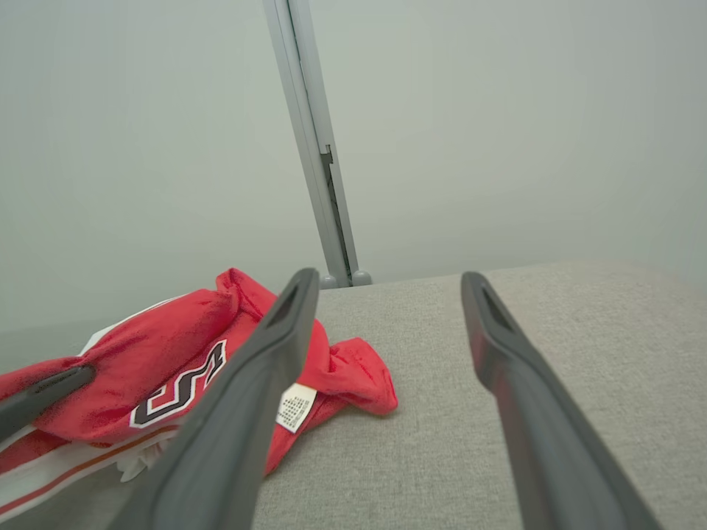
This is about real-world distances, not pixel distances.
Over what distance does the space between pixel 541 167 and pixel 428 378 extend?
1.631 feet

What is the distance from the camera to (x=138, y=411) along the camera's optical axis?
21.8 centimetres

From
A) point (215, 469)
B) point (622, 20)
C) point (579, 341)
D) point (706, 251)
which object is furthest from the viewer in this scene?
point (706, 251)

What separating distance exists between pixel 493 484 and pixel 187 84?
0.698 meters

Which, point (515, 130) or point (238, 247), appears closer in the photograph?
point (515, 130)

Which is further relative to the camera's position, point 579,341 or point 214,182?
point 214,182

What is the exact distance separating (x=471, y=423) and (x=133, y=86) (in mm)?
725

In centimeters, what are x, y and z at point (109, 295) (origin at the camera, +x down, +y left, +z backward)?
(6.6, 52.8, -82.9)

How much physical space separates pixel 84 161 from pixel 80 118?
78 millimetres

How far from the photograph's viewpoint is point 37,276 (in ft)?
2.724

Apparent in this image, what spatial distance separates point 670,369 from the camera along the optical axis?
0.231 metres

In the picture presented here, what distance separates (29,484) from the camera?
0.200 m

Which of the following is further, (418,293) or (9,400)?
(418,293)

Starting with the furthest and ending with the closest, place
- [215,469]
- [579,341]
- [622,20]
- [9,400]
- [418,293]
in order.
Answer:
[622,20] > [418,293] > [579,341] > [9,400] > [215,469]

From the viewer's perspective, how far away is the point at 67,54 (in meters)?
0.622

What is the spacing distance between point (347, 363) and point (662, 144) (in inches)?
26.08

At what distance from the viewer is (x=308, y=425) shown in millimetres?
245

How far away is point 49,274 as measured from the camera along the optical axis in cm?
82.4

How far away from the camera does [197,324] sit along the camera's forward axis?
249 millimetres

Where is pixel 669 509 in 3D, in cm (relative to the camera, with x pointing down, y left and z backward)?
(12.5, -15.9, -15.8)

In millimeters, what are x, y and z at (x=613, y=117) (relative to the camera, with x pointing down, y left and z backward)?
(-247, -431, -542)

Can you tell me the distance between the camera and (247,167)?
0.667 m

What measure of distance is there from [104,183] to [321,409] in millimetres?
692
